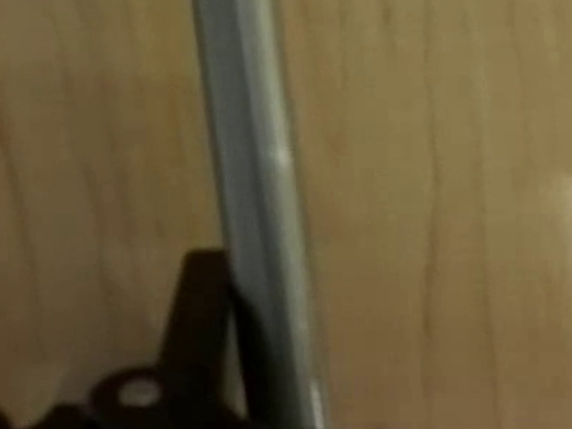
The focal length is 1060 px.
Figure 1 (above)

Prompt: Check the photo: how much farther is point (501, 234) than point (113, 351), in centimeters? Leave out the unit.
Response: 2.5

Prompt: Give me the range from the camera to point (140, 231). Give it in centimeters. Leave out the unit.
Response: 16.5

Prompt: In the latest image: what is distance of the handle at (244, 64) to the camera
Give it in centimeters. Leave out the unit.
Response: 14.2

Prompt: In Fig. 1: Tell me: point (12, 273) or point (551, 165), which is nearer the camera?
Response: point (12, 273)

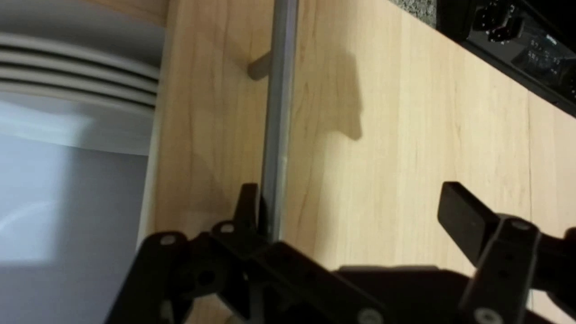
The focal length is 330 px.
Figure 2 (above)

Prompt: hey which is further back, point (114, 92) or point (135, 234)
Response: point (135, 234)

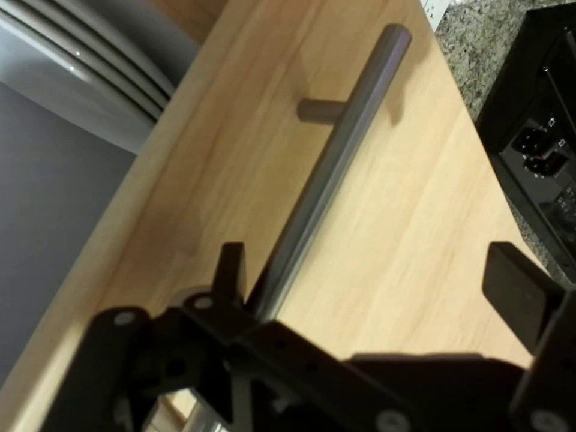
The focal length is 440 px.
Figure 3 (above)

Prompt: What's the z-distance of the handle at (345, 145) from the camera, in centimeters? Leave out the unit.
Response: 15.0

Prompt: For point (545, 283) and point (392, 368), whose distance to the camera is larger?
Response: point (545, 283)

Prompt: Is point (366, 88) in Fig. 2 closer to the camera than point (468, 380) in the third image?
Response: no

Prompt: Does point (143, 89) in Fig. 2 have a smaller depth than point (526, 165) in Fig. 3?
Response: yes

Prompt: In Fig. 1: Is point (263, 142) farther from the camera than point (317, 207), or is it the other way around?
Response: point (317, 207)

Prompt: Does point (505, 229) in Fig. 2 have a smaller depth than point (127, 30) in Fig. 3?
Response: yes

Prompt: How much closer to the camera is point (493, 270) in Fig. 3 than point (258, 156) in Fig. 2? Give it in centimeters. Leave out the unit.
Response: 2.8

